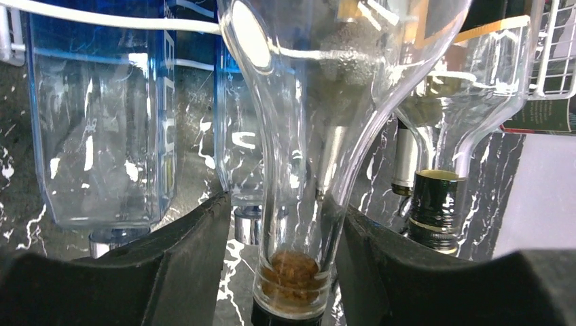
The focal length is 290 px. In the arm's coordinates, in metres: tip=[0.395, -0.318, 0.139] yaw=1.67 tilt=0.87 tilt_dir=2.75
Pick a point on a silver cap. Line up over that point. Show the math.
Silver cap: at (246, 214)
Where the gripper would land: (240, 183)
Error right in the picture ≈ 0.010 m
Error up in the picture ≈ -0.027 m
Picture right, in the arm's axes = (cos(yaw), sin(yaw)) = (cos(1.67), sin(1.67)) = (-0.099, 0.995)
Picture up, in the arm's axes = (-sin(yaw), cos(yaw)) = (-0.995, -0.099)
Move = error right × picture right + error up × picture up = 0.010 × (-0.099, 0.995) + (-0.027) × (-0.995, -0.099) = (0.026, 0.013) m
New position = tip + move = (0.395, -0.318) + (0.026, 0.013) = (0.421, -0.305) m
Distance to move = √(0.026² + 0.013²) = 0.029 m
Lined up already (within 0.02 m)? 0.029 ≥ 0.02, so no
